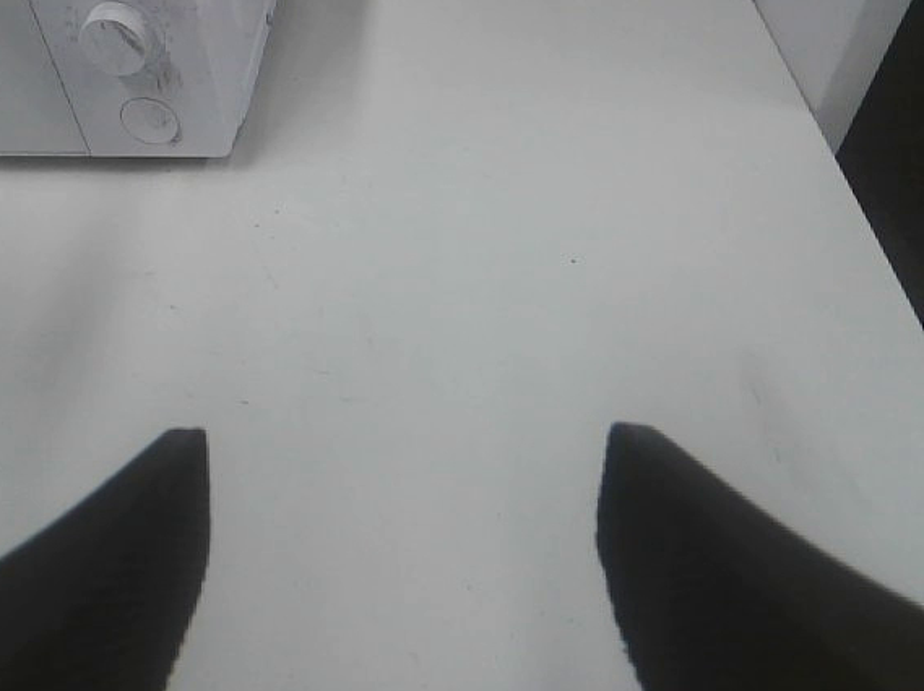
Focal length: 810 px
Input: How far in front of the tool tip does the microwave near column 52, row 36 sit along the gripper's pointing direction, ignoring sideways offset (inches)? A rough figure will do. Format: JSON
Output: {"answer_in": 15}
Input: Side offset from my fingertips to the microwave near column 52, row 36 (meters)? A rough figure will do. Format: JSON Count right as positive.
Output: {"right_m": -0.19}
